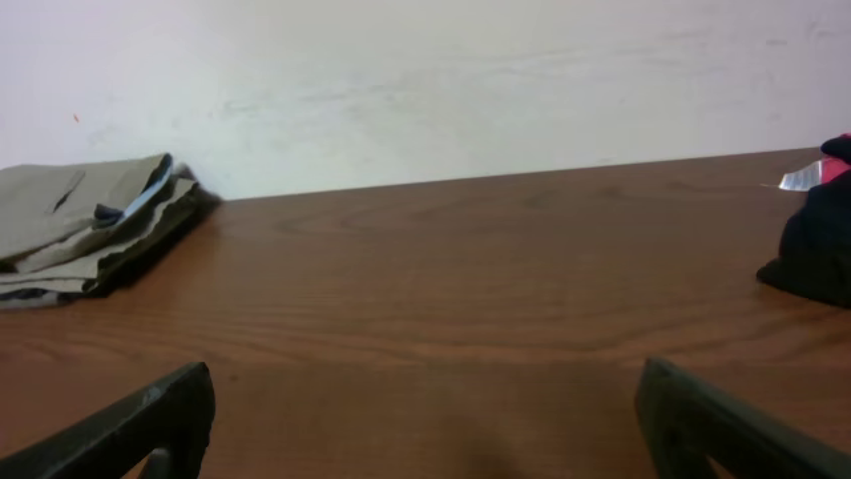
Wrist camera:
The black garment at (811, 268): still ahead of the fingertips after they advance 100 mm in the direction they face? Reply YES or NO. YES
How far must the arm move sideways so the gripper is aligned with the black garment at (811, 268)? My estimate is 297 mm to the right.
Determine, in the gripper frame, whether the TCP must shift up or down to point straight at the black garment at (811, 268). Shift down.
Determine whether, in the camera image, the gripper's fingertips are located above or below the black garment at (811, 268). In the camera image, the gripper's fingertips are below the black garment at (811, 268).
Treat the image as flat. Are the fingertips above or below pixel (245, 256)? In the image, the fingertips are below pixel (245, 256).
